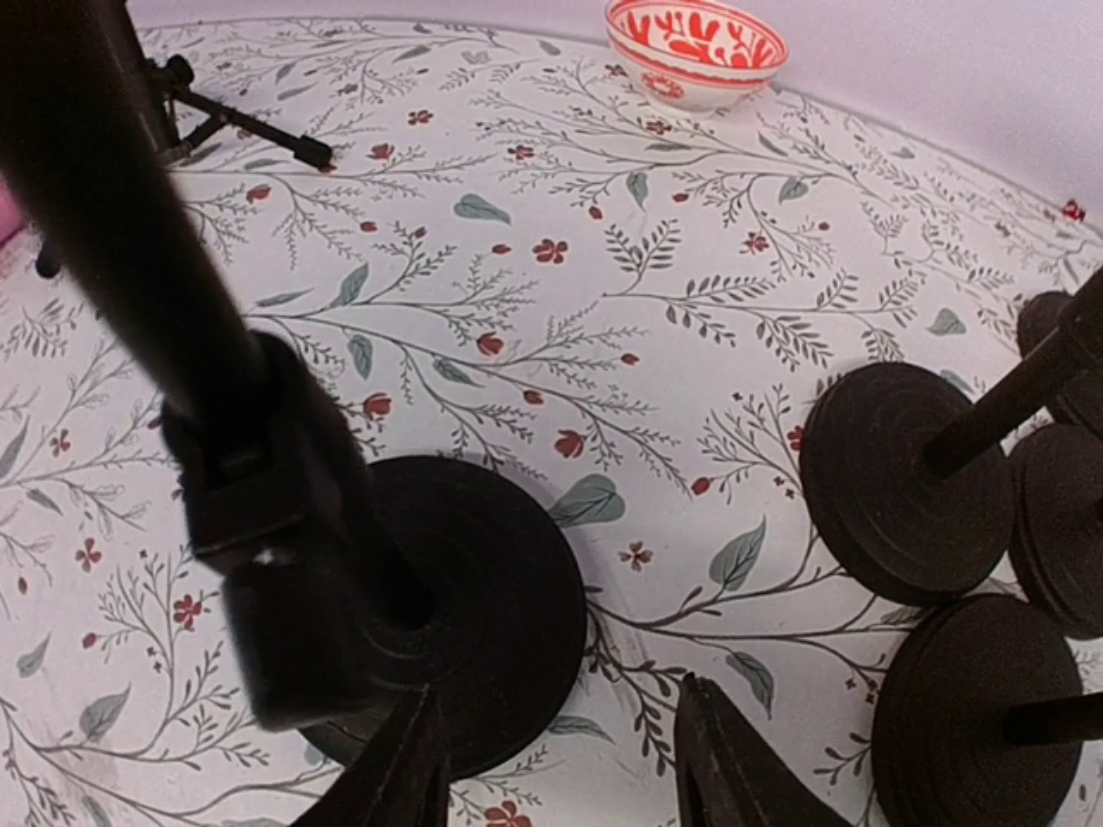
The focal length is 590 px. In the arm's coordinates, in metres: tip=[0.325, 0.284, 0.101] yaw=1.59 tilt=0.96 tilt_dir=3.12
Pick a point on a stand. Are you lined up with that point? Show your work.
Stand: at (905, 474)
Going straight down, the gripper lands at: (546, 714)
Offset right in the image ≈ 0.143 m
Offset up in the image ≈ 0.076 m
Image right, in the arm's axes = (cos(yaw), sin(yaw)) = (cos(1.59), sin(1.59)) = (-0.019, 1.000)
Image up, in the arm's axes = (-sin(yaw), cos(yaw)) = (-1.000, -0.019)
Move = offset right × image right + offset up × image up = 0.143 × (-0.019, 1.000) + 0.076 × (-1.000, -0.019) = (-0.079, 0.142) m
New position = tip + move = (0.325, 0.284) + (-0.079, 0.142) = (0.246, 0.426) m
Distance to move = √((-0.079)² + 0.142²) = 0.162 m
Lined up (within 0.02 m)? 0.162 ≥ 0.02, so no
